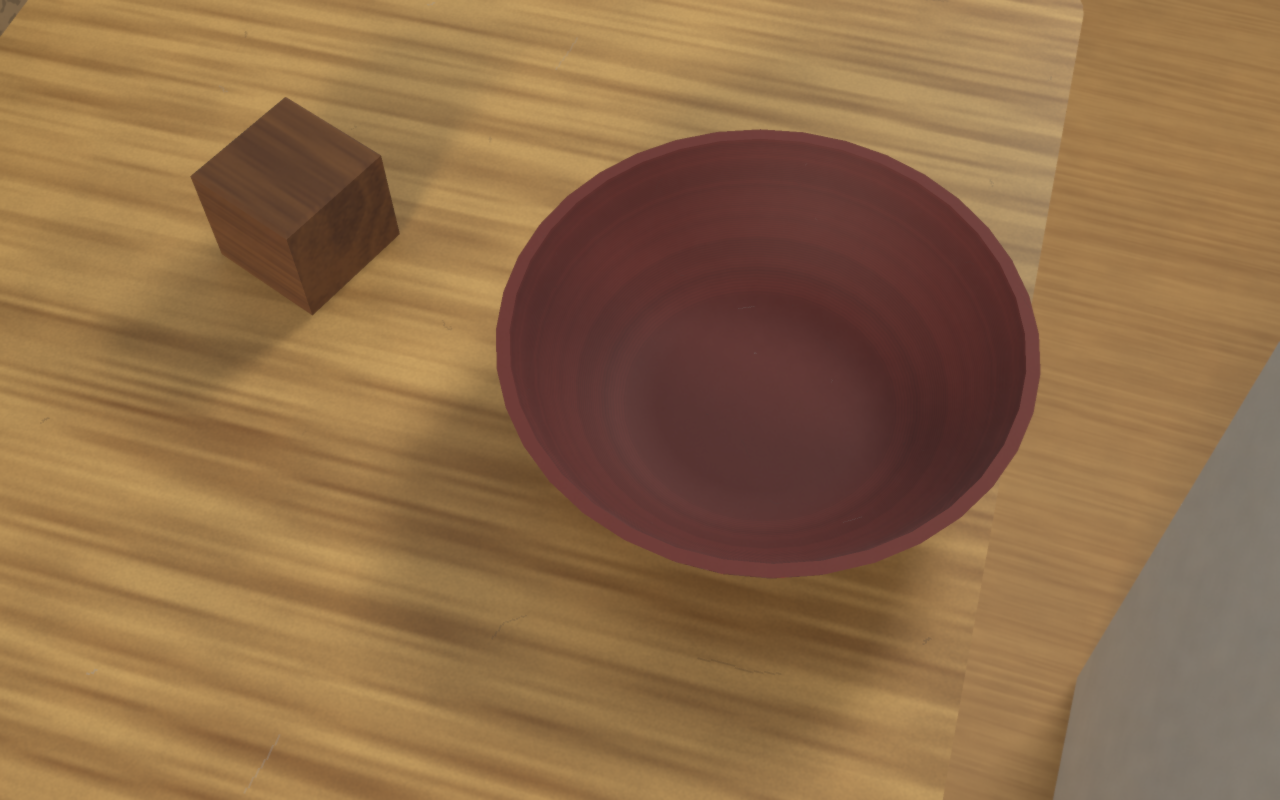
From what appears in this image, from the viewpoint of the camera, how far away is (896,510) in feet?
1.058

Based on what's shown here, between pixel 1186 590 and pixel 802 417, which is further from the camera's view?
pixel 1186 590

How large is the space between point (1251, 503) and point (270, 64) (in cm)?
52.7

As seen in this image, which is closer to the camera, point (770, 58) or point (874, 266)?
point (874, 266)

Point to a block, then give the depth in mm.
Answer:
[298, 204], 347 mm

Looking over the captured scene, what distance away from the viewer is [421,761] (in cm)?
30.8

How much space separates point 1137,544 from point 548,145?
93.2 centimetres

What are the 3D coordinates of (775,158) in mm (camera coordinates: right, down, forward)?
(32, -57, 357)

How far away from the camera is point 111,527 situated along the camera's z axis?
1.110ft

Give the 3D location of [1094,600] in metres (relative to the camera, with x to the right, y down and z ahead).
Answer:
(0.357, 0.157, 1.182)

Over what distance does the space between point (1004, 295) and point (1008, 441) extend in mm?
39

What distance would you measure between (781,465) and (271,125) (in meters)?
0.146

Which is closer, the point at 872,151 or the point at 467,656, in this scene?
the point at 467,656

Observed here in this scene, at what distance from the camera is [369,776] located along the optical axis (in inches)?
12.08

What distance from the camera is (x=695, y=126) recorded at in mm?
400

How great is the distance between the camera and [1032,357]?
1.052 ft

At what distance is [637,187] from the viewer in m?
0.354

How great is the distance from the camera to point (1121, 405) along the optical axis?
1278 mm
